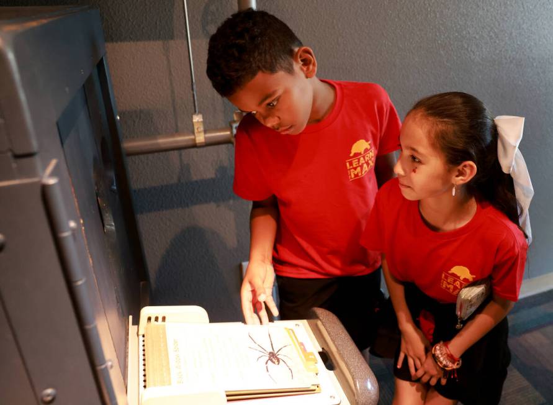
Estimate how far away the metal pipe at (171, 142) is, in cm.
106.7
